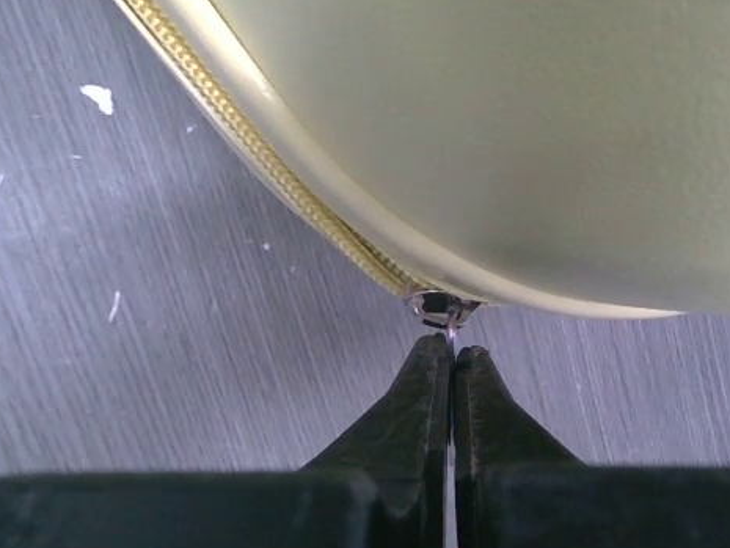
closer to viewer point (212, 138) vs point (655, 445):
Point (212, 138).
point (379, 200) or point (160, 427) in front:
Point (379, 200).
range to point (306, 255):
24.1 cm.
